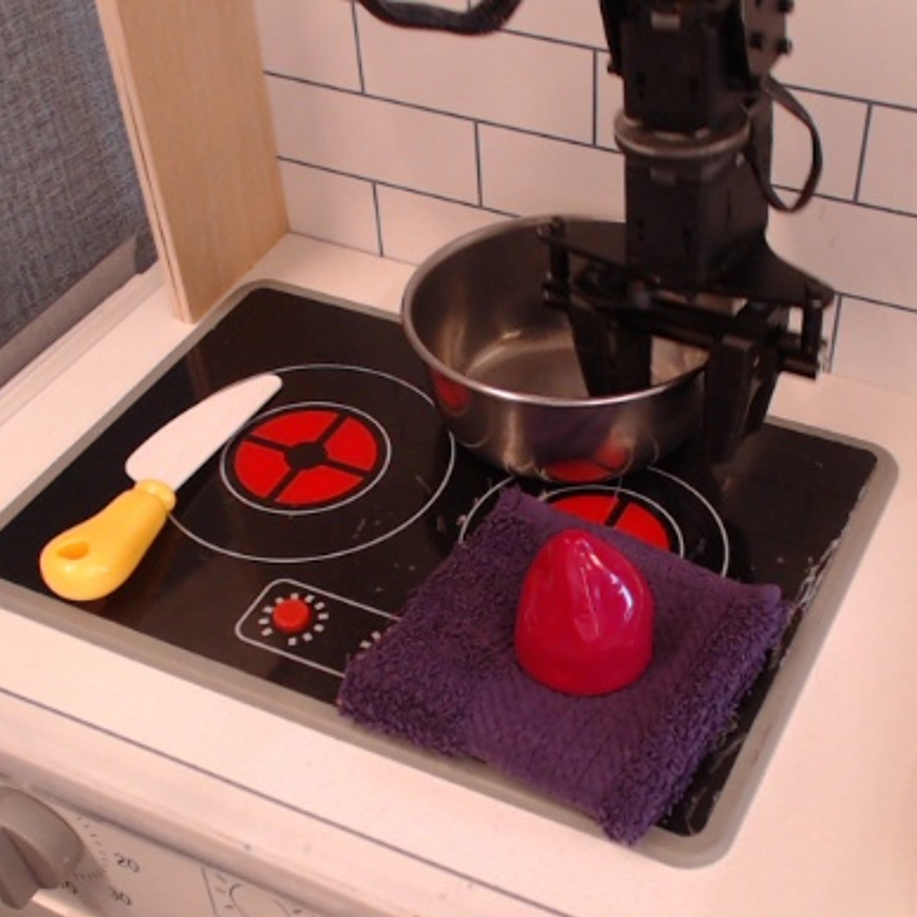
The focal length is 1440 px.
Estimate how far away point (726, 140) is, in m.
0.422
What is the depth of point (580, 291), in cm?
47.8
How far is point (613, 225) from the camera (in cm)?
48.1
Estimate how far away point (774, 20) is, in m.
0.423
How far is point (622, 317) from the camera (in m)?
0.484
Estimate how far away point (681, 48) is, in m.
0.408
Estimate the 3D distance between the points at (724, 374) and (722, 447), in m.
0.030
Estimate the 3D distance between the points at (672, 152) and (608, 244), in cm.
5.6
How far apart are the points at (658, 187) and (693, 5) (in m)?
0.053
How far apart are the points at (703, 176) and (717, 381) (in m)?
0.067
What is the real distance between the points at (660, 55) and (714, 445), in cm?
12.8
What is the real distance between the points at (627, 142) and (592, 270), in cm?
6.1
